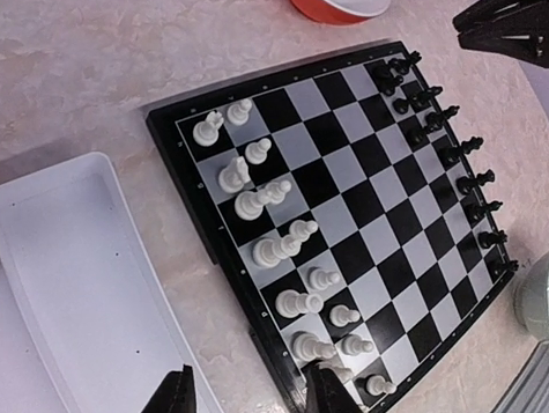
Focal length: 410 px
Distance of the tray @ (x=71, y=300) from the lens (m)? The depth is 0.229 m.
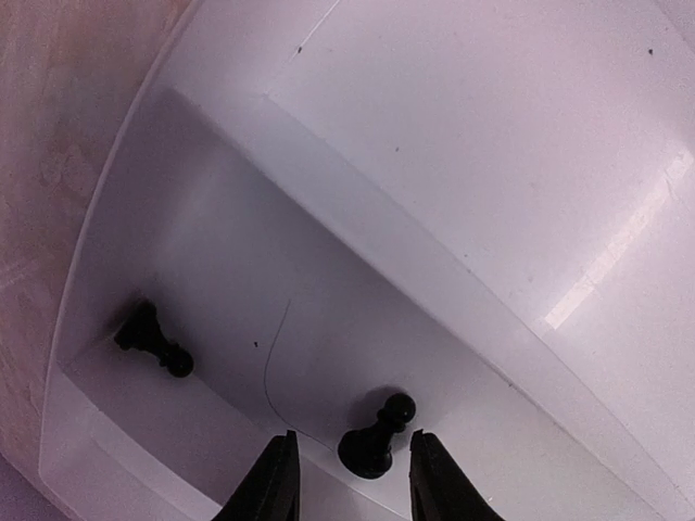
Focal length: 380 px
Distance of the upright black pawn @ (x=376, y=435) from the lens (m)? The depth is 0.100 m.
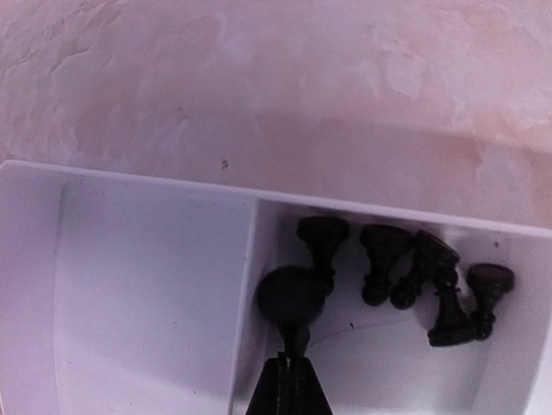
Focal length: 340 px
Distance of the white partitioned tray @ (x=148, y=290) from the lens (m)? The depth is 0.121 m.
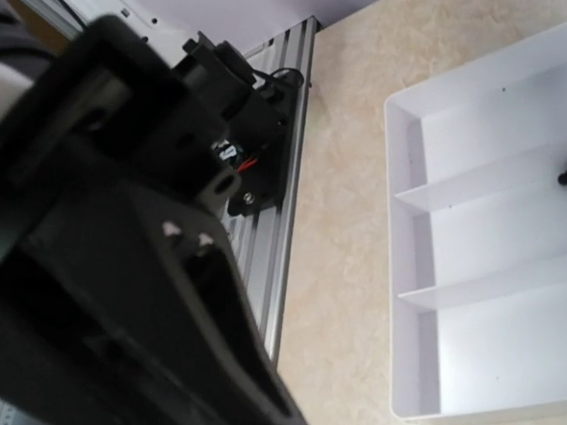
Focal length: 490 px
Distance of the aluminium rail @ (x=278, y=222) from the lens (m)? The depth is 0.471 m.
